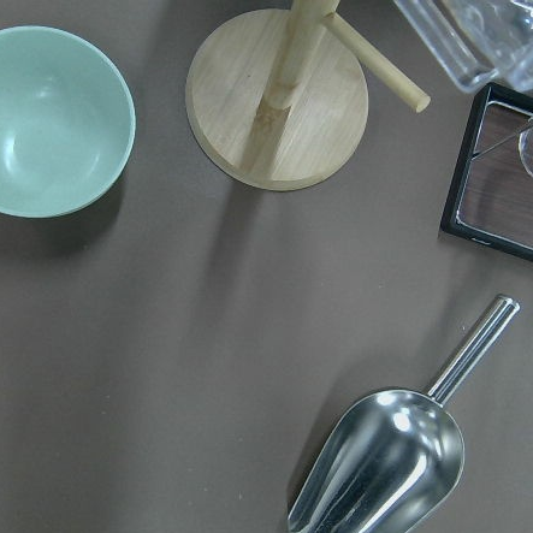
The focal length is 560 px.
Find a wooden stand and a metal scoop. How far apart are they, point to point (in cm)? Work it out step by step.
Wooden stand: at (276, 102), depth: about 43.0 cm
Metal scoop: at (378, 477), depth: about 41.6 cm
Offset across the image: about 29.5 cm
Depth offset = 43.0 - 41.6 = 1.4 cm
Straight-line distance = sqrt(offset across the image^2 + depth offset^2) = sqrt(29.5^2 + 1.4^2) = 29.5 cm
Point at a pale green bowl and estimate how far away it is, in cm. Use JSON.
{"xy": [31, 120], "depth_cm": 42.5}
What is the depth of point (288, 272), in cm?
44.4
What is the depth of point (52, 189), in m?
0.421
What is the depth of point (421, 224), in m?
0.462
